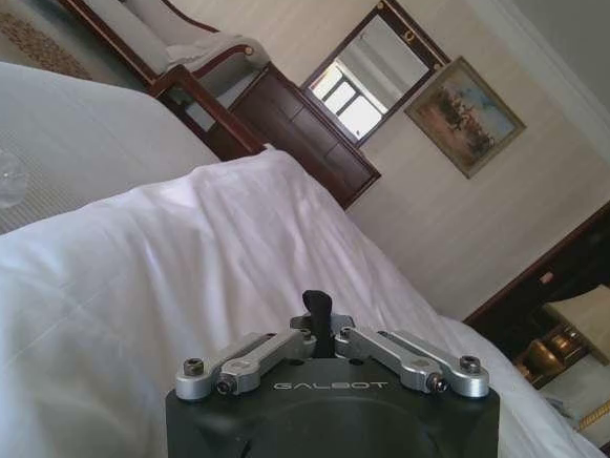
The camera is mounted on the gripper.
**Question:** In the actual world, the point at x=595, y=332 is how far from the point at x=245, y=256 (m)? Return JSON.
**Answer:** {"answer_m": 2.53}

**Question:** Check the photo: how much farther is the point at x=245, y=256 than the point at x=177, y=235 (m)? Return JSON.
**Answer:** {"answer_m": 0.11}

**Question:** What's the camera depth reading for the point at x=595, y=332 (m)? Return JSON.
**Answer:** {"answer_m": 2.29}

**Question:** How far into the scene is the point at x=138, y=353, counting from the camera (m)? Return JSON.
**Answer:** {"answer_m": 0.22}

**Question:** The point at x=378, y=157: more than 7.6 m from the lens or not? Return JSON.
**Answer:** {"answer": false}

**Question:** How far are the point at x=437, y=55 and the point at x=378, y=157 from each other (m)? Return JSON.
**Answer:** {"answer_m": 0.91}

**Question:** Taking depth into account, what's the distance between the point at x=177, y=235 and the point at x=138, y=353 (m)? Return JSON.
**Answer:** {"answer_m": 0.15}

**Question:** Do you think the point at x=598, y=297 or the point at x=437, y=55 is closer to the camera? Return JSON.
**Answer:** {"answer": "point at x=598, y=297"}

